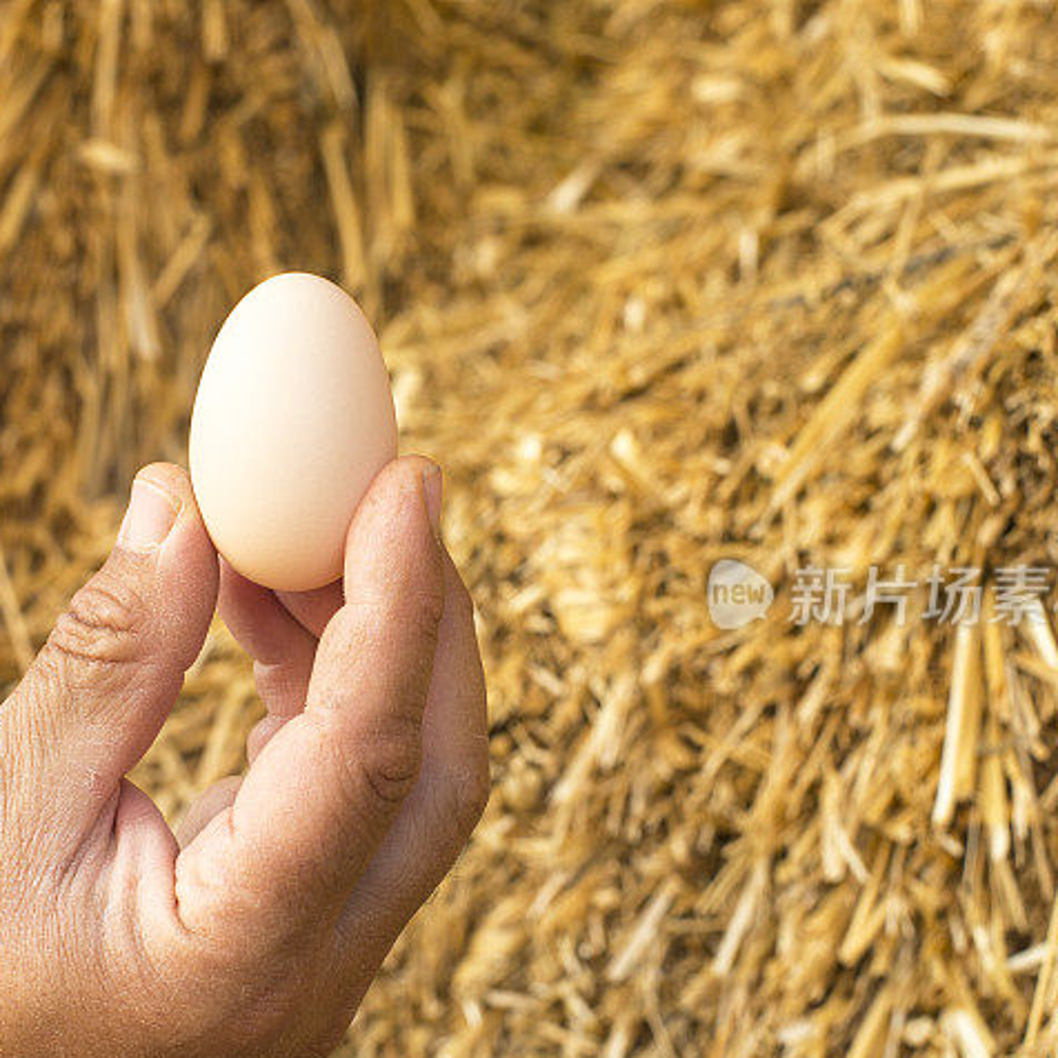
<question>narrower than 8 centimetres, the egg seen at (x=290, y=430)?</question>
<answer>yep</answer>
<question>Let me know the length of the egg seen at (x=290, y=430). I need it in centimeters.</question>
<answer>5.5</answer>
<question>Looking at this photo, what's the depth of the egg seen at (x=290, y=430) (centimeters)?</question>
<answer>42.6</answer>
